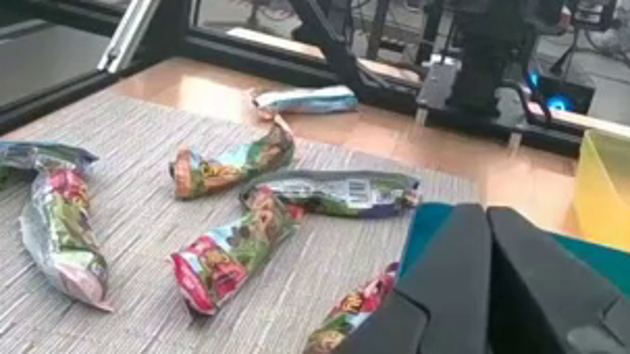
camera depth of the point at x=302, y=51 = 83.1 centimetres
the point at x=171, y=280 z-depth = 41.2 centimetres
nearest pick (the point at x=19, y=336, the point at x=452, y=125) = the point at x=19, y=336
